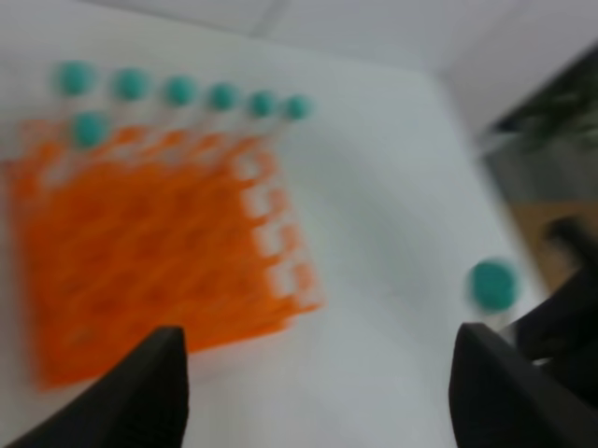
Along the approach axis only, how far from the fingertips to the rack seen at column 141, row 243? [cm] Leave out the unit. 27.4
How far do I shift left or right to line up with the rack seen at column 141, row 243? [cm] 12.0 left
